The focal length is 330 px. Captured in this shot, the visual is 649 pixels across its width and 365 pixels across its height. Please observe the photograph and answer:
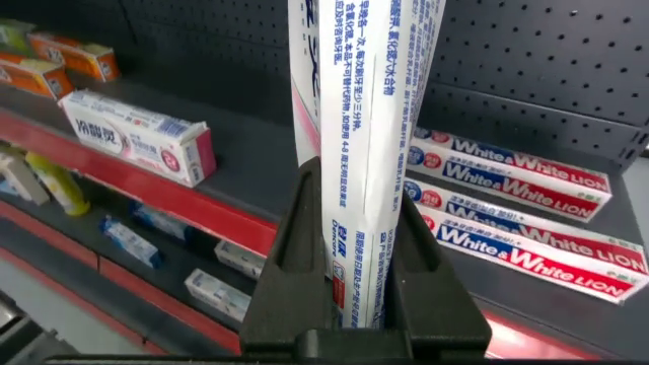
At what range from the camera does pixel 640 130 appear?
39.8cm

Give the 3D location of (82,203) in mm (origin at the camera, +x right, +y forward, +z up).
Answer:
(-662, 902, -59)

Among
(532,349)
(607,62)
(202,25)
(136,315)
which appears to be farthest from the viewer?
(136,315)

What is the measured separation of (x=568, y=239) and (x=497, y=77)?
0.244 meters

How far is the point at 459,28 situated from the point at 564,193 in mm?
235

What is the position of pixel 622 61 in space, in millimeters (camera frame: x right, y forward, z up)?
(334, 366, 135)

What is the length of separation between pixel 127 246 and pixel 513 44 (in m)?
0.899

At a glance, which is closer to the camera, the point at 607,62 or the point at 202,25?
the point at 607,62

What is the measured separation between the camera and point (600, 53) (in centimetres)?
37.0

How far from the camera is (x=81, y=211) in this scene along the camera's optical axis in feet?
2.963

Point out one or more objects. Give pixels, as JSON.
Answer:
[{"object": "white toothpaste box", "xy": [365, 91]}]

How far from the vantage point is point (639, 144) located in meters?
0.409

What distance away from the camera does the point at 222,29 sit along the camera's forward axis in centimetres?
59.5

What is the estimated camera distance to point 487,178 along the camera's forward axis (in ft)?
1.194

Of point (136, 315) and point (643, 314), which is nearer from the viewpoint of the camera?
point (643, 314)

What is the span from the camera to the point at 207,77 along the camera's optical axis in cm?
60.6

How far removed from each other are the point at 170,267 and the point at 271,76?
0.524 metres

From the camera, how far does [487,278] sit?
0.296 meters
